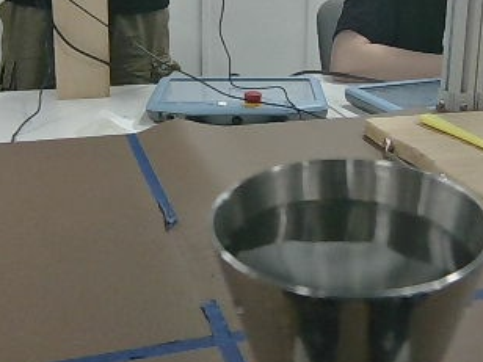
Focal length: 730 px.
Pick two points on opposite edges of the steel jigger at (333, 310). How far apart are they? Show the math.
Actual span ≈ 5.8 cm
Endpoints: (236, 310), (461, 310)
Span in the image = 461 − 236 = 225 px
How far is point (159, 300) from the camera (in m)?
0.433
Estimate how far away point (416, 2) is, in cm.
155.9
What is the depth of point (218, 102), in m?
1.197
